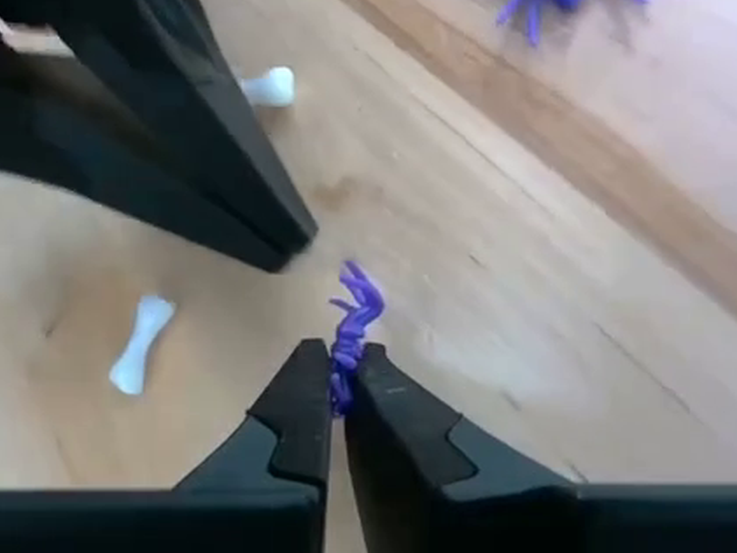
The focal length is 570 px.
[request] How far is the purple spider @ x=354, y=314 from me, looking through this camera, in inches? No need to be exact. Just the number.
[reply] 5
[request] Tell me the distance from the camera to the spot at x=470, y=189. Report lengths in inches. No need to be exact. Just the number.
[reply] 5
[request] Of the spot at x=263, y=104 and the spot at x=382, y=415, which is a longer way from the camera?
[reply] spot at x=263, y=104
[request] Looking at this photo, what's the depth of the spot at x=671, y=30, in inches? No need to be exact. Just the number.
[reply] 4
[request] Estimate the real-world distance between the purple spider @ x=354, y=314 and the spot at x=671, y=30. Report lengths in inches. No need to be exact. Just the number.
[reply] 3
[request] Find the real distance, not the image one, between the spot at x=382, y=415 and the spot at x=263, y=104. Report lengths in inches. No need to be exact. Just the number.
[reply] 4
